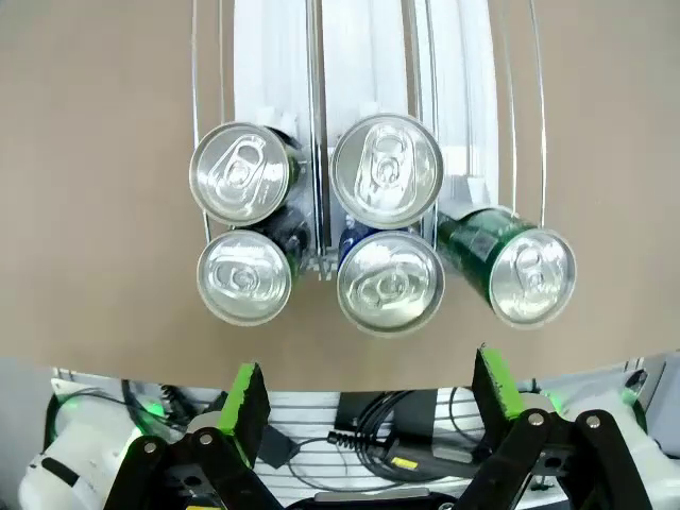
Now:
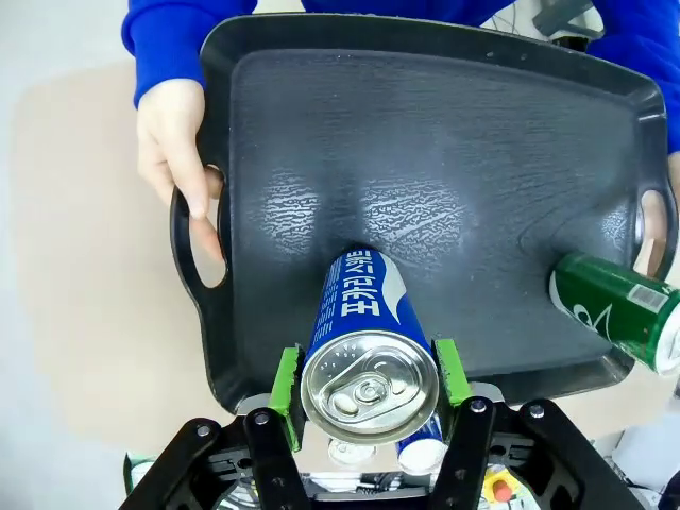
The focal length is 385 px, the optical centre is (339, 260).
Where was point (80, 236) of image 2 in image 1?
out of view
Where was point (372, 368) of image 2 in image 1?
moved
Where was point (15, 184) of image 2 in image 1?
out of view
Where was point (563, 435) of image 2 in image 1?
on the gripper
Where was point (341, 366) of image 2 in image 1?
moved
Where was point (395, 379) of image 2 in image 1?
moved
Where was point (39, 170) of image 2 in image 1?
out of view
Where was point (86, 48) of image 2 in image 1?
out of view
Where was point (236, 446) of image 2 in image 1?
on the gripper
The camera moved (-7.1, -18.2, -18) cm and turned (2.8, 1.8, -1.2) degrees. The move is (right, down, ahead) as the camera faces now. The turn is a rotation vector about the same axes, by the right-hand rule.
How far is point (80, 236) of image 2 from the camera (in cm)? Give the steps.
Match in image 1: out of view, so can't triangulate
Estimated depth ≈ 45.0 cm
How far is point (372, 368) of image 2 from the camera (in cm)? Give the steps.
Match in image 1: it moved, so can't triangulate
Estimated depth ≈ 12.6 cm
